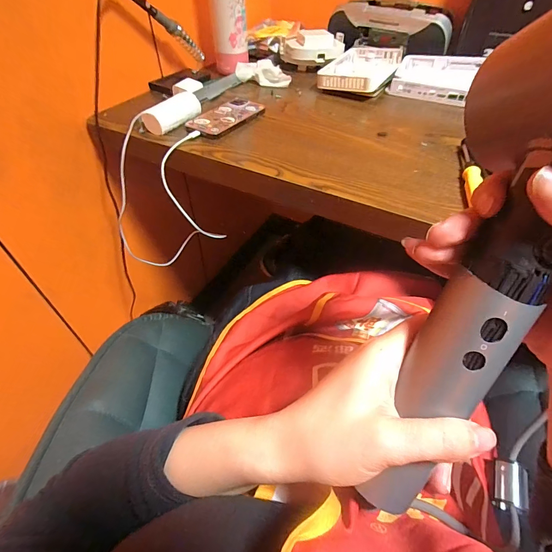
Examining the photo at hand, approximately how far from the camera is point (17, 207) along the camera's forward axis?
1.663 feet

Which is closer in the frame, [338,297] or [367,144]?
[338,297]

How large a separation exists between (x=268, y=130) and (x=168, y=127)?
158 mm

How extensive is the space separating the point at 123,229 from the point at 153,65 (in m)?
0.31

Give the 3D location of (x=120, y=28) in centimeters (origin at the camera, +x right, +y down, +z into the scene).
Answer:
(-24.8, -39.5, 51.6)

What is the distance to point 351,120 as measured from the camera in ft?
1.87

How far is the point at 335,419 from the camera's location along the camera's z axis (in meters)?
0.16

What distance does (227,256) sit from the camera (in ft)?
3.58

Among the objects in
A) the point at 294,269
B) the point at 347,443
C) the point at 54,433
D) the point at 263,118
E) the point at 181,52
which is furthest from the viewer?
the point at 294,269

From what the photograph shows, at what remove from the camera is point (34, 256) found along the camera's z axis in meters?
0.58

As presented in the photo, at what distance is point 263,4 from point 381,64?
0.39 m

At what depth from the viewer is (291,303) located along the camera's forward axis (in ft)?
1.56

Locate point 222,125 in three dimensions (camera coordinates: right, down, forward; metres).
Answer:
(-0.085, -0.242, 0.518)

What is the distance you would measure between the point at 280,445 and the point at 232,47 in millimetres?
735

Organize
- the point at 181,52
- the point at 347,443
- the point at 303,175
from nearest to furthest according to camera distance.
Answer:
1. the point at 347,443
2. the point at 303,175
3. the point at 181,52

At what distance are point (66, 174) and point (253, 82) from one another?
40.5 cm

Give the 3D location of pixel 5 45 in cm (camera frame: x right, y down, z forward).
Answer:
(-33.6, -28.7, 40.1)

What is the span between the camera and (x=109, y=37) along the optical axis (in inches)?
19.70

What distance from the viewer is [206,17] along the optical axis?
0.66 meters

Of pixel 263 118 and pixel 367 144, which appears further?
pixel 263 118

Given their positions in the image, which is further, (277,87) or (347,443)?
(277,87)

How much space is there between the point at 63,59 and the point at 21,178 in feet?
0.61

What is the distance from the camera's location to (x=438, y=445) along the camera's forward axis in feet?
0.46
